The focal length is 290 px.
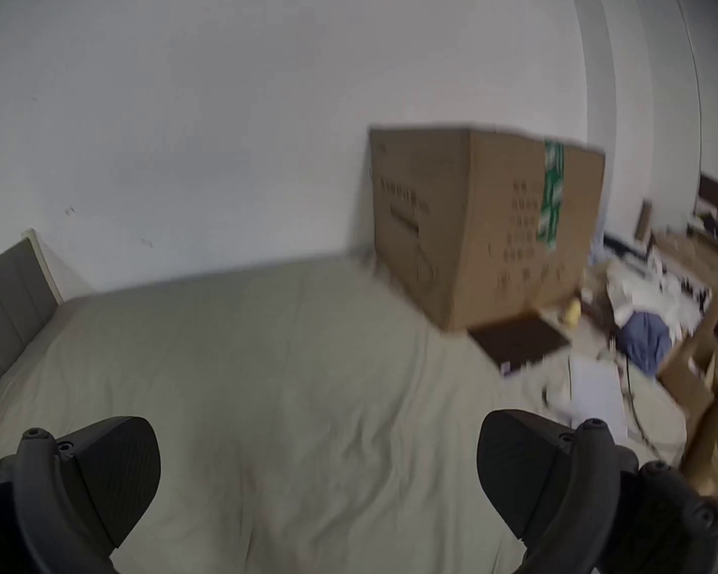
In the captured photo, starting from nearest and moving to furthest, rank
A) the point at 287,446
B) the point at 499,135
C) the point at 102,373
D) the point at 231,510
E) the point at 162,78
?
1. the point at 231,510
2. the point at 287,446
3. the point at 499,135
4. the point at 102,373
5. the point at 162,78

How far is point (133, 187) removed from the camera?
79.4 cm

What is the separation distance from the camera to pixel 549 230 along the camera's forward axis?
2.065 ft

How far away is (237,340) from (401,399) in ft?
1.406

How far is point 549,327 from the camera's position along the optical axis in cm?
70.7

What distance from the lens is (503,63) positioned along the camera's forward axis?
93.7 centimetres

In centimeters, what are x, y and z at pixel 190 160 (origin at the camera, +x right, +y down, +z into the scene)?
(-58.3, -45.5, 83.1)

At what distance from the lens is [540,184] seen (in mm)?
556

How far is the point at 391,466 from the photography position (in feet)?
1.348

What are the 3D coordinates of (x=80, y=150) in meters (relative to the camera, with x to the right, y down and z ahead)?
(-1.023, -0.525, 0.636)

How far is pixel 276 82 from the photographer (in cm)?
79.6

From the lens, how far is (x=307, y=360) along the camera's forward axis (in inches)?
24.76

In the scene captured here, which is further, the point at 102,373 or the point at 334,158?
the point at 334,158

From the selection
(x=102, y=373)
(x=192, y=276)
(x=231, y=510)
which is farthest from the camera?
(x=192, y=276)

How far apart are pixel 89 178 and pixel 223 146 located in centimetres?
57.0

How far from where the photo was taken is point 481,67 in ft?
3.061

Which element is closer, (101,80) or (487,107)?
(101,80)

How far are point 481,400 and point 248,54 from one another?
120.1 centimetres

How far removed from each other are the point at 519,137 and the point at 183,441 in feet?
2.920

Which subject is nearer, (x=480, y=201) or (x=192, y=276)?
(x=480, y=201)

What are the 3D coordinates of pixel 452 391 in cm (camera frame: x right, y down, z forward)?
(19.5, 21.0, 54.7)

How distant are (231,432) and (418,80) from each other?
4.129ft

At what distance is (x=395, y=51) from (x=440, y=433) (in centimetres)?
119.6
